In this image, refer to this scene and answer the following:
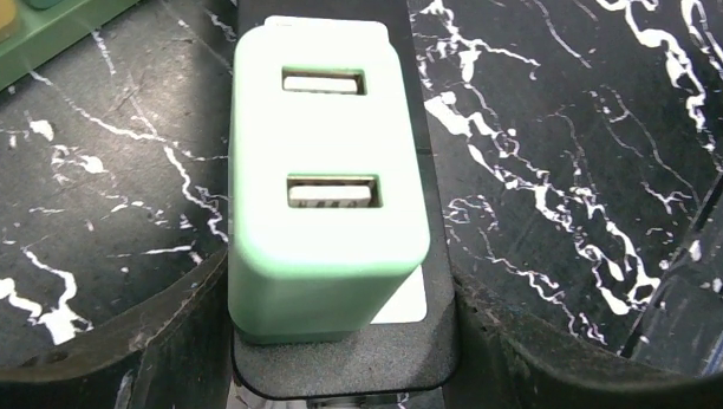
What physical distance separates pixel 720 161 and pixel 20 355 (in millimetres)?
416

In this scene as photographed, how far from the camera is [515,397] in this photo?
7.6 cm

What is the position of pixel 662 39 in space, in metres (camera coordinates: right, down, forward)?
(0.193, -0.106, 0.331)

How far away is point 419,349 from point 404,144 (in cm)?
5.2

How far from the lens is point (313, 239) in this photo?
2.46 inches

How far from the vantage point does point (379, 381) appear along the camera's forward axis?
0.335 feet

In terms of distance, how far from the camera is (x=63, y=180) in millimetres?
191

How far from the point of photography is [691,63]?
13.45 inches

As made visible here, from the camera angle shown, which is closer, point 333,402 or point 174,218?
point 333,402

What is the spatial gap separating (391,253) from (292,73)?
1.16 inches

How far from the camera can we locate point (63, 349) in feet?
0.254

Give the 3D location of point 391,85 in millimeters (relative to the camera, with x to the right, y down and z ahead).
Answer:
(4, -17, 74)

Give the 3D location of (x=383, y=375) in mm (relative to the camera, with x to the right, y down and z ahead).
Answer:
(4, 34, 103)

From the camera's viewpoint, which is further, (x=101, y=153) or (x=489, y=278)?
(x=489, y=278)

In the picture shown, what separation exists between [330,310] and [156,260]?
0.149 meters

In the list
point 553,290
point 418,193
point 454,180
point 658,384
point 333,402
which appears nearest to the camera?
point 658,384

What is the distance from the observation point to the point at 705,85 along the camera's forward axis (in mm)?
347

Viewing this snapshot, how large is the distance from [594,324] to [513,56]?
0.162 m

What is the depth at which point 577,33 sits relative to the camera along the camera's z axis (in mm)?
301

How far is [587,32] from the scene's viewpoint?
30.4 cm

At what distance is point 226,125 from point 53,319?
0.333 feet

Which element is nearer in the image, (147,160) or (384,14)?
(384,14)

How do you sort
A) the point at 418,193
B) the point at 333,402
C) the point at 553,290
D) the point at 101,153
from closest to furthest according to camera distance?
1. the point at 418,193
2. the point at 333,402
3. the point at 101,153
4. the point at 553,290
